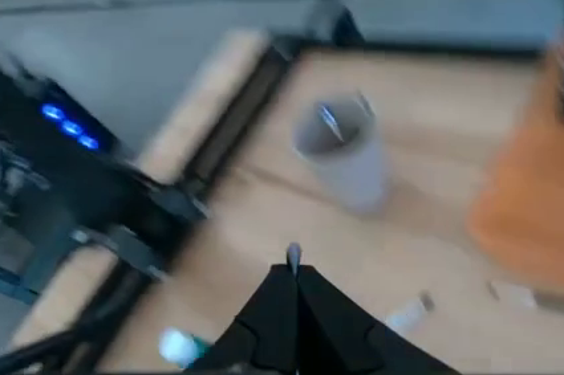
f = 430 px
**Question:** Please work out how wide the cup is.
**Answer:** approximately 0.070 m

**Question:** Please tell me how long the cup is.
**Answer:** approximately 0.121 m

**Question:** Guess how far the cup is from the lens.
**Answer:** approximately 0.460 m

